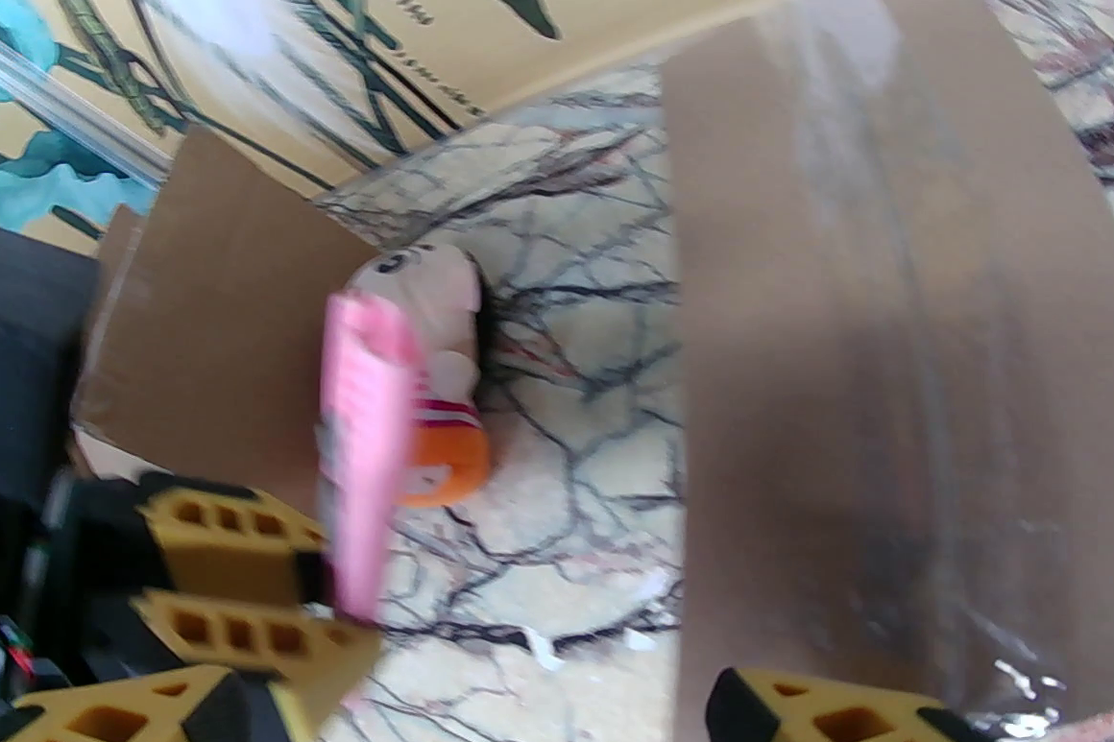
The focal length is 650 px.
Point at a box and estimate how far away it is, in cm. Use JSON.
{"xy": [205, 331], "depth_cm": 36.1}
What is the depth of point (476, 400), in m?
0.437
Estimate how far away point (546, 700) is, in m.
0.305
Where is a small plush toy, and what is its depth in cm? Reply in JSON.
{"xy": [435, 280], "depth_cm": 39.2}
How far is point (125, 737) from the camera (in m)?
0.063
